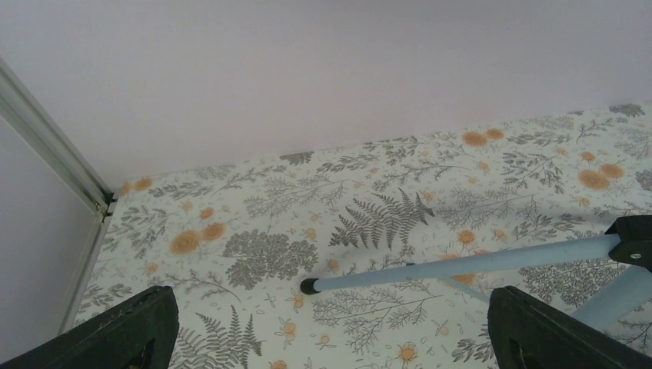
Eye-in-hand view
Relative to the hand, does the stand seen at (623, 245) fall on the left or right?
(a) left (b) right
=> b
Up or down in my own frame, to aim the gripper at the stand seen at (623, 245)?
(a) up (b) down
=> b
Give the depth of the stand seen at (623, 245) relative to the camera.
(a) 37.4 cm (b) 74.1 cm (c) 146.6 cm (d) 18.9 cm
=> d
